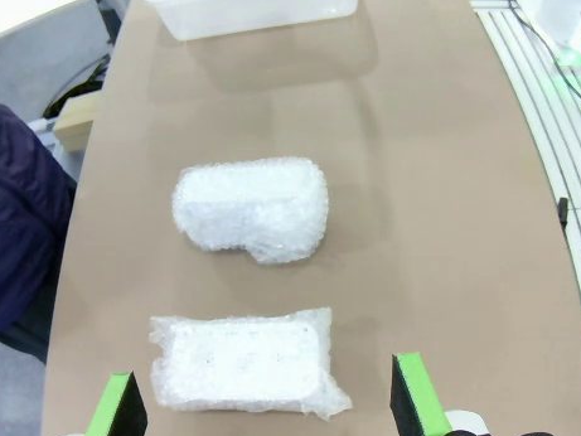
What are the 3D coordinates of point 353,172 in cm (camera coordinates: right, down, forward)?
(7.3, -5.4, 52.8)

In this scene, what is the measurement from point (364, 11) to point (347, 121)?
230 millimetres

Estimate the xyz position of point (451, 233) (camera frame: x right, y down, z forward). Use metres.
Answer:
(0.174, 0.015, 0.475)

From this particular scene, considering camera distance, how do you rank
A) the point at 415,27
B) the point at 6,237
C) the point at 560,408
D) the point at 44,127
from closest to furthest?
1. the point at 560,408
2. the point at 6,237
3. the point at 415,27
4. the point at 44,127

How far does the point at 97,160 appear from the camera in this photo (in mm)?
596

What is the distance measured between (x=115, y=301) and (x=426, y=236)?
0.35m

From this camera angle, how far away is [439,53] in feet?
1.98

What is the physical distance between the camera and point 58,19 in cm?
248.8

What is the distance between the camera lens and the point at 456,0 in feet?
2.16

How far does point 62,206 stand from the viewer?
658mm

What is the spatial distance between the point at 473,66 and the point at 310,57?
0.23 meters

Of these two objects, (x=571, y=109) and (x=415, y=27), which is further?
(x=571, y=109)

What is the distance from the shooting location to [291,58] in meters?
0.63

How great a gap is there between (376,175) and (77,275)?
377mm

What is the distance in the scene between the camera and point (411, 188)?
1.666 ft

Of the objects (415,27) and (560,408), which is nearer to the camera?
(560,408)

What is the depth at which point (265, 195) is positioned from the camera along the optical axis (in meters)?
0.43

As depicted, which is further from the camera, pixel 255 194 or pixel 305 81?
pixel 305 81

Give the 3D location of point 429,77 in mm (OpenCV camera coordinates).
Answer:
(189, -191, 584)

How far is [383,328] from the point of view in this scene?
43.7 cm

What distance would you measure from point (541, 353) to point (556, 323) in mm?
38

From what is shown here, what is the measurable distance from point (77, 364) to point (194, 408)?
0.17 meters

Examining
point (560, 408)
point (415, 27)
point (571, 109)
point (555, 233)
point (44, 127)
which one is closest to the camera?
point (560, 408)
